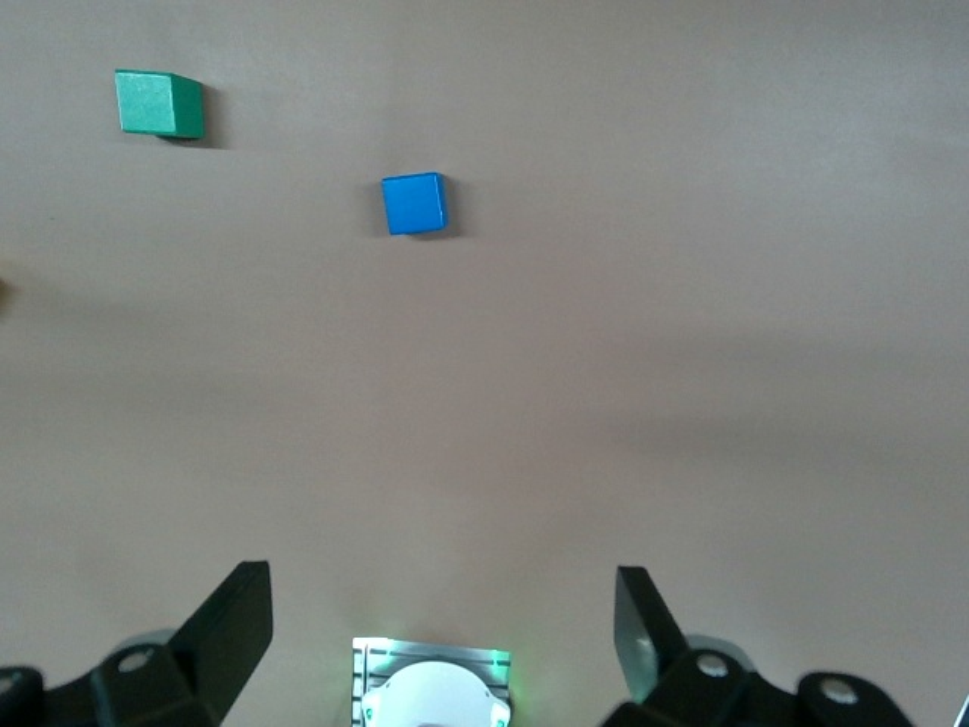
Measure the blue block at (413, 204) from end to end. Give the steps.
Actual size: about 5.3 cm
Endpoints: (386, 208), (445, 200)
Size in the image = sqrt((445 - 386)^2 + (208 - 200)^2) = 60 px
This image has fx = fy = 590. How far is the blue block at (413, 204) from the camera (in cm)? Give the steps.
Depth = focal length * actual size / size in the image = 590 * 5.3 / 60 = 52.1 cm
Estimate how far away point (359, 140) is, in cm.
55.1
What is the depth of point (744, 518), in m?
0.66
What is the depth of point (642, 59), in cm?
52.5
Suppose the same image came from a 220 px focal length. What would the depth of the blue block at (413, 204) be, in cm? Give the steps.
Depth = focal length * actual size / size in the image = 220 * 5.3 / 60 = 19.4 cm
